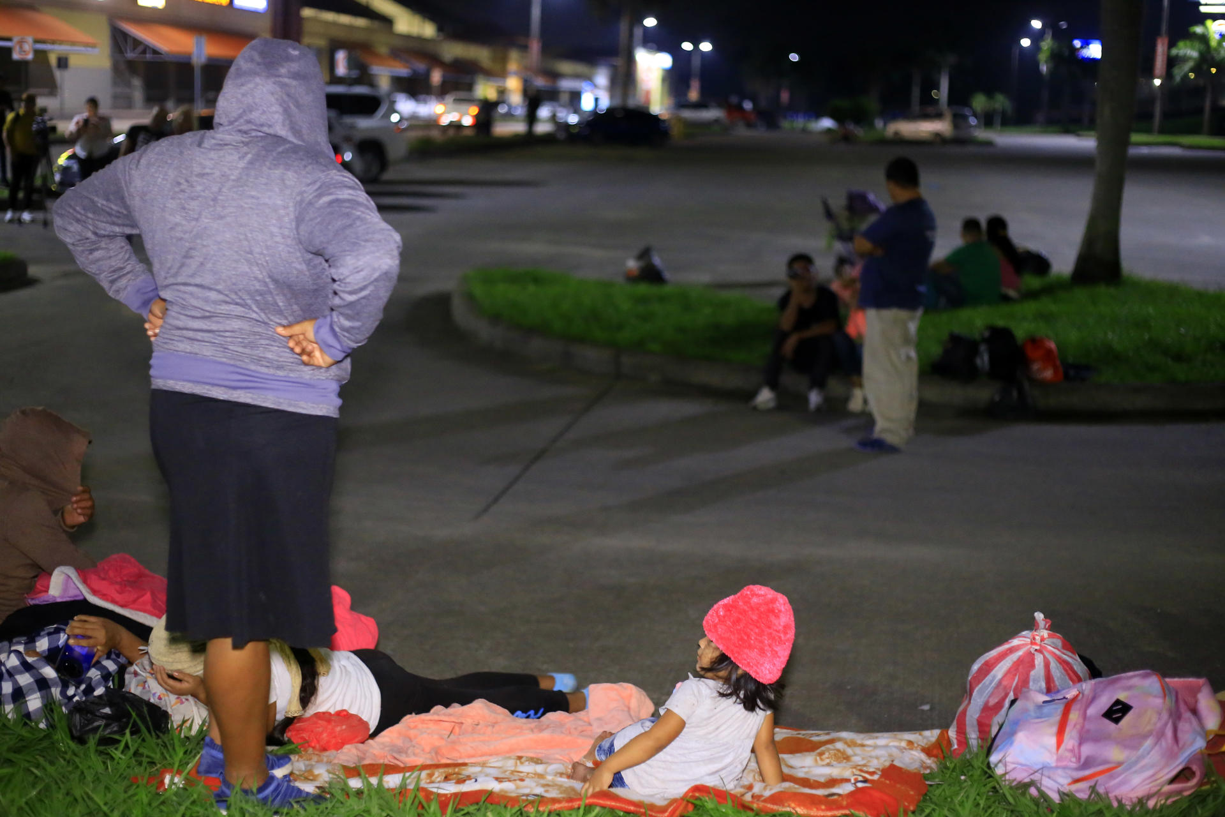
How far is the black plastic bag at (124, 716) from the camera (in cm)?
374.0
